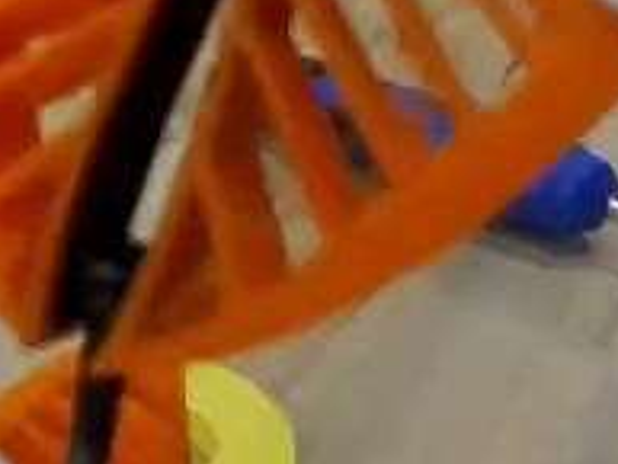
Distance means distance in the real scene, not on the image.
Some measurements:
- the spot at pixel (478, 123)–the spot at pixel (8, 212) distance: 5.6 centimetres
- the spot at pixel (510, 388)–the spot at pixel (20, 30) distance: 34.4 centimetres
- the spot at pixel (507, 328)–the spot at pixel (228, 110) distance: 36.7 centimetres
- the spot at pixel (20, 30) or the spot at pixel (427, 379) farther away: The spot at pixel (427, 379)
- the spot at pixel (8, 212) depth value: 13.6 centimetres
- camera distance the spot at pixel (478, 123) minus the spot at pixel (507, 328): -36.1 centimetres
